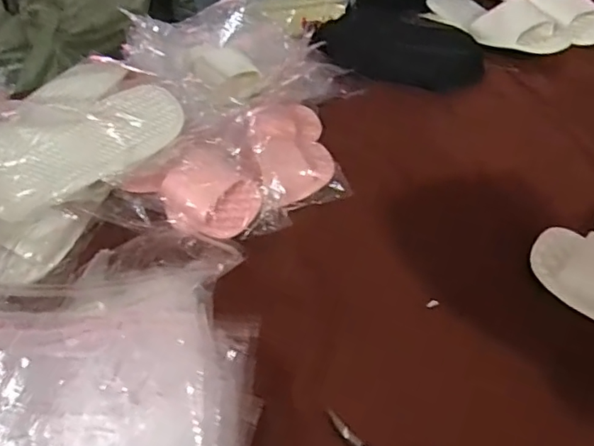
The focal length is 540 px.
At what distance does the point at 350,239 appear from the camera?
0.684 meters

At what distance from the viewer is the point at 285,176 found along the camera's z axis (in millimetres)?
714

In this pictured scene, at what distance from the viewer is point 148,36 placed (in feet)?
3.096

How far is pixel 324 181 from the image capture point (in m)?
0.741

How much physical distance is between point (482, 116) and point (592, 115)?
156 mm

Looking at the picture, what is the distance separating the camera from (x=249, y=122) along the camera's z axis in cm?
71.3

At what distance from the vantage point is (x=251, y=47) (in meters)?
1.043

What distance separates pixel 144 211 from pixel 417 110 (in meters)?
0.494

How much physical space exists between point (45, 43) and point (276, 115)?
0.786 meters

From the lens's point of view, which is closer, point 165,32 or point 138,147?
point 138,147

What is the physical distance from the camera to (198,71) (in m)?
0.875

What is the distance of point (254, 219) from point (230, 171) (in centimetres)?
7.3

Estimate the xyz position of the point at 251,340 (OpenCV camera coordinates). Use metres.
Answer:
(-0.041, 0.106, 0.489)

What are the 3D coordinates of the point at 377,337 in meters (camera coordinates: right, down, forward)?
(0.085, 0.123, 0.587)

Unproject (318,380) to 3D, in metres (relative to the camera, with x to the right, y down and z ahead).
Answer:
(0.021, 0.158, 0.550)

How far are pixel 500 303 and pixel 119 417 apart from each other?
412mm

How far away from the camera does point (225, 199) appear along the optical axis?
685 mm

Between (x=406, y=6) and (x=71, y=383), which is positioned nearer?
(x=71, y=383)

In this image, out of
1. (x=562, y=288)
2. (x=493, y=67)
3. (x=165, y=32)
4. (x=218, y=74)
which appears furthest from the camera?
(x=165, y=32)

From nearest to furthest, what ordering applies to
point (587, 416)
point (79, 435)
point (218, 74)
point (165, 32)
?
point (79, 435), point (587, 416), point (218, 74), point (165, 32)

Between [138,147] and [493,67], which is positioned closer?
[138,147]

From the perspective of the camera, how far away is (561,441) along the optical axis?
493 mm

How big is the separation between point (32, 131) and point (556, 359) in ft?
2.008
